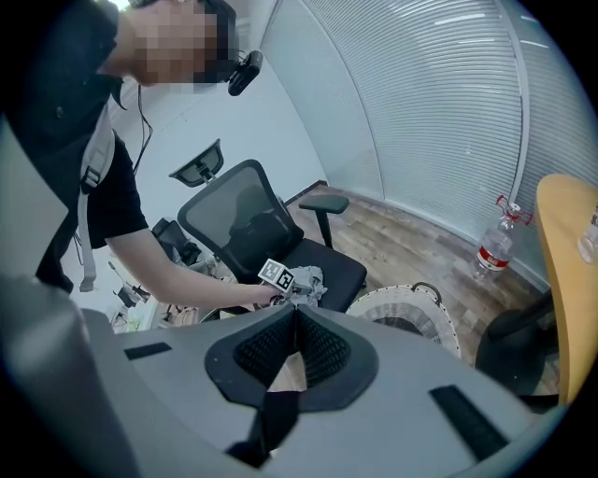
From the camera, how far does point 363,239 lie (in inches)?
48.42

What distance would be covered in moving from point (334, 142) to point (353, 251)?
130.5 centimetres

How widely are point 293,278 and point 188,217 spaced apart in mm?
638

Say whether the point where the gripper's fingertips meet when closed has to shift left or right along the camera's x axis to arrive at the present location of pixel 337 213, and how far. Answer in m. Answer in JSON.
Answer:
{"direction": "right", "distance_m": 0.131}

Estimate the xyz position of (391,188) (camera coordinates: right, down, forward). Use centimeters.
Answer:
(90.1, -47.2, 120.8)

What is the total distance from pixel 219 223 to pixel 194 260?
5.347 feet

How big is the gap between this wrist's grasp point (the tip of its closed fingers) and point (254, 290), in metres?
0.32

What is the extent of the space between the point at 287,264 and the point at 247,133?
1957 millimetres

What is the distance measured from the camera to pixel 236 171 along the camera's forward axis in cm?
69.1

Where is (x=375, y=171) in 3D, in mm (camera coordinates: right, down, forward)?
(756, -655, 1257)

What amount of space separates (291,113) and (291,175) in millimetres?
959

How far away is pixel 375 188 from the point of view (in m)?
1.41

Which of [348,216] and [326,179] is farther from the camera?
[326,179]

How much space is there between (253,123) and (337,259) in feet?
6.97

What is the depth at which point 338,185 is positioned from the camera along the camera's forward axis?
2.04m

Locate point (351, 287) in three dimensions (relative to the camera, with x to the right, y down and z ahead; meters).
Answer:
(0.205, 0.203, 0.525)

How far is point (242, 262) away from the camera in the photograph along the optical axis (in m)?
0.75

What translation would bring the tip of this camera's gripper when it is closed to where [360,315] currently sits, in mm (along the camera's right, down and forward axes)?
(276, 302, 452)

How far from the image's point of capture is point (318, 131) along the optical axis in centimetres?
158.7

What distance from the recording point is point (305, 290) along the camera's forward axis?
0.50 metres

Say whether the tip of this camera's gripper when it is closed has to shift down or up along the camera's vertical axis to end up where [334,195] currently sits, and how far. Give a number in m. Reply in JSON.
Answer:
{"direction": "up", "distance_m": 0.205}

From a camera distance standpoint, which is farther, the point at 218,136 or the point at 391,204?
the point at 218,136

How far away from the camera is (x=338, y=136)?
1.36 m

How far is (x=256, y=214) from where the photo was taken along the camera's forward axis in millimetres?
746

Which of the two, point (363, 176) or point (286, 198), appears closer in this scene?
point (363, 176)

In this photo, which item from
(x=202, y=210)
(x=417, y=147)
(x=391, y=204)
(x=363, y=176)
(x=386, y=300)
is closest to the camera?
(x=386, y=300)

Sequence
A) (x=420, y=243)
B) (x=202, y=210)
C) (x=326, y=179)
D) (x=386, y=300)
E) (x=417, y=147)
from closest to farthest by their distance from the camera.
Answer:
(x=386, y=300)
(x=202, y=210)
(x=417, y=147)
(x=420, y=243)
(x=326, y=179)
